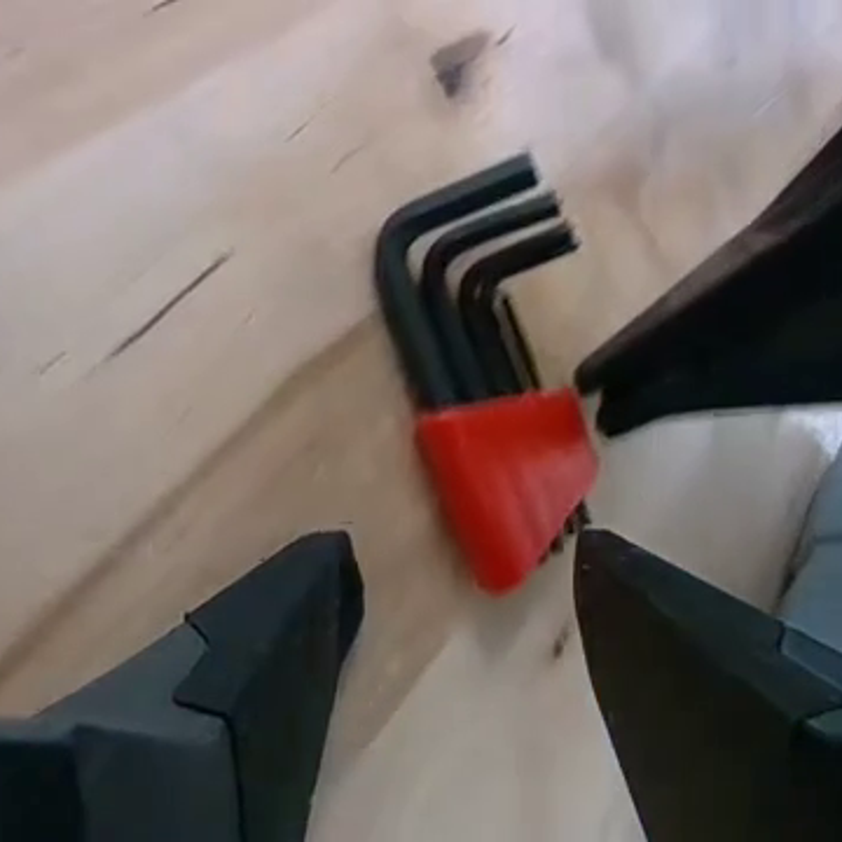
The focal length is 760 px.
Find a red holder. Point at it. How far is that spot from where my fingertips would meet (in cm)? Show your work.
Where the fingertips would meet: at (452, 559), depth ≈ 11.0 cm
Red holder: at (506, 478), depth ≈ 12.1 cm
Ahead = object depth - fingertip depth = 12.1 - 11.0 = 1.1 cm
Right of the fingertips ≈ 1.0 cm
Down from the fingertips ≈ -1.1 cm
Total distance = √(ahead² + right² + down²) = √(1.1² + 1.0² + (-1.1)²) = 1.8 cm
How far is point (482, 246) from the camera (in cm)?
12.6
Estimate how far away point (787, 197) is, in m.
0.129
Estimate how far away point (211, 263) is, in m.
0.098
